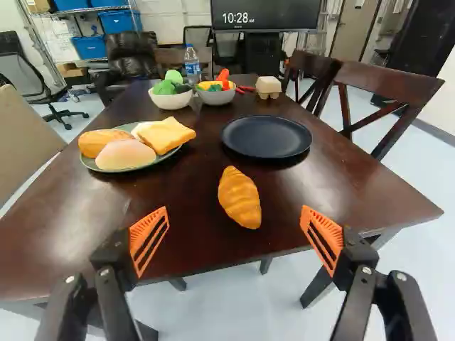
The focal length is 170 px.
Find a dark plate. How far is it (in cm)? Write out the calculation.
Location: (266, 137)
Endpoints: (221, 134), (311, 142)
Apparent size = sqrt((311 - 221)^2 + (142 - 134)^2) = 90 px
Actual size ≈ 24.6 cm
Depth = focal length * actual size / apparent size = 170 * 24.6 / 90 = 46.5 cm
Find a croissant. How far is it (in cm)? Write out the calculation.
Location: (239, 198)
Endpoints: (217, 197), (259, 197)
Apparent size = 259 - 217 = 42 px
Actual size ≈ 7.0 cm
Depth = focal length * actual size / apparent size = 170 * 7.0 / 42 = 28.3 cm
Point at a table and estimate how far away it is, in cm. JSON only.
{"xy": [193, 242], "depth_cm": 25.6}
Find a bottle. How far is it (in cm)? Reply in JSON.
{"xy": [193, 65], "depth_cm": 63.9}
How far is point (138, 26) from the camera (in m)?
2.542
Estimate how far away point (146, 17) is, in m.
2.792
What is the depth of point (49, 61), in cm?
251.6
